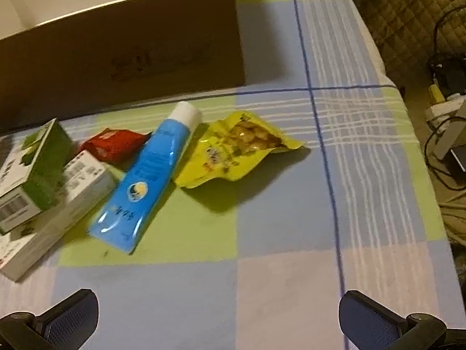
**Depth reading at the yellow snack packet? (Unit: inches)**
12.0 in

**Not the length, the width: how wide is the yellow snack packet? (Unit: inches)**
3.7 in

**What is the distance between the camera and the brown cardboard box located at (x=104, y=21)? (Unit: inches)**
11.1 in

